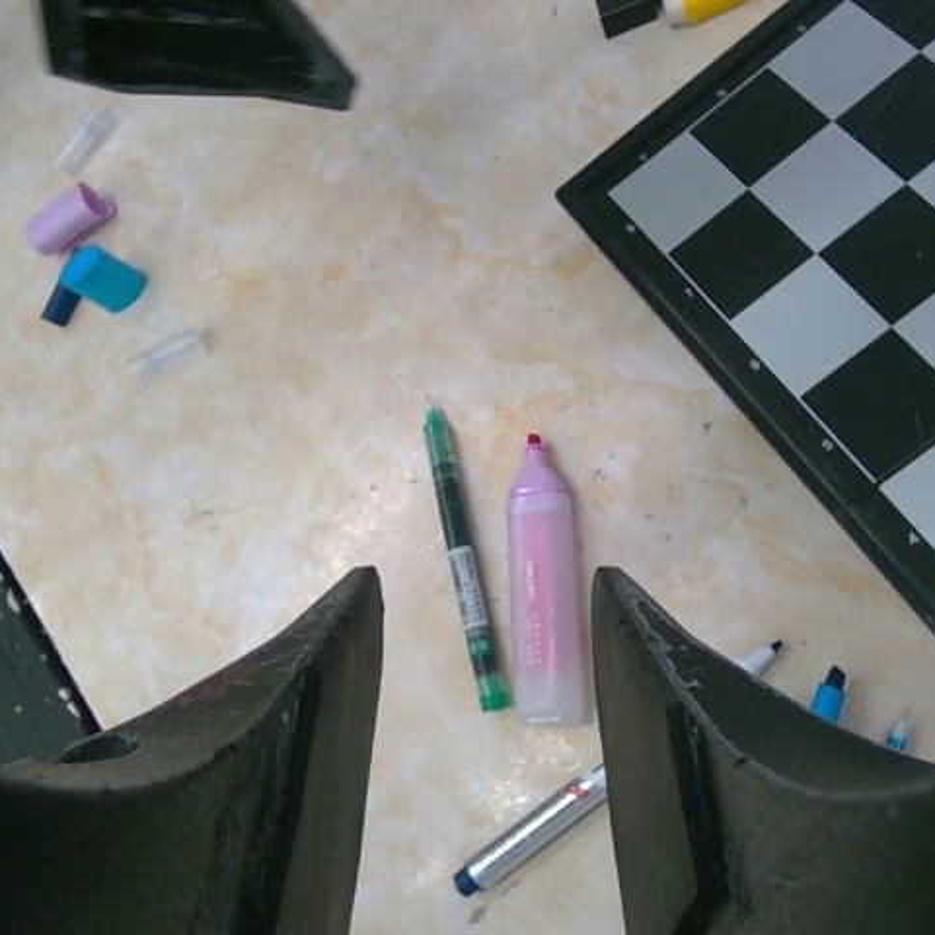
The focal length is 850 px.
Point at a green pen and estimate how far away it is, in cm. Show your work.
Position in the image: (445, 472)
Edge pixels: (428, 411), (496, 709)
Size in the image = √((496 - 428)² + (709 - 411)²) = 306 px
Real size ≈ 11.5 cm
Depth = focal length · real size / size in the image = 850 · 11.5 / 306 = 31.9 cm
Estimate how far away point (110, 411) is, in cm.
40.3
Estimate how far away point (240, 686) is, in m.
0.092
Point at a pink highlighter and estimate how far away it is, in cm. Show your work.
Position in the image: (548, 667)
Edge pixels: (533, 435), (552, 724)
Size in the image = √((552 - 533)² + (724 - 435)²) = 290 px
Real size ≈ 10.1 cm
Depth = focal length · real size / size in the image = 850 · 10.1 / 290 = 29.6 cm
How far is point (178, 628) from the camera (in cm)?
35.4
